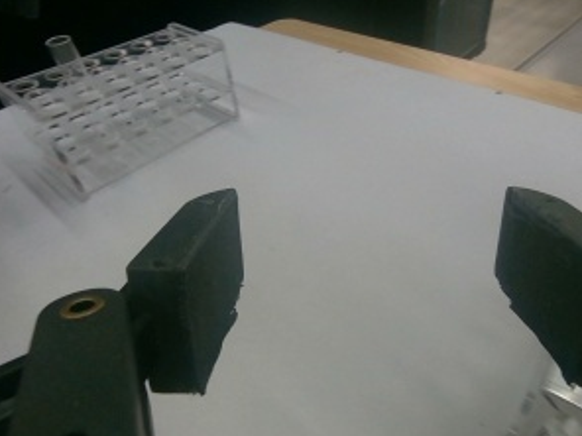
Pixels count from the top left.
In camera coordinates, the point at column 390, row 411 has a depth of 7.6 in.
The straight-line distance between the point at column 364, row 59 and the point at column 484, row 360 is 15.0 in.
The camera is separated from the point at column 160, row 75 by 13.5 in.
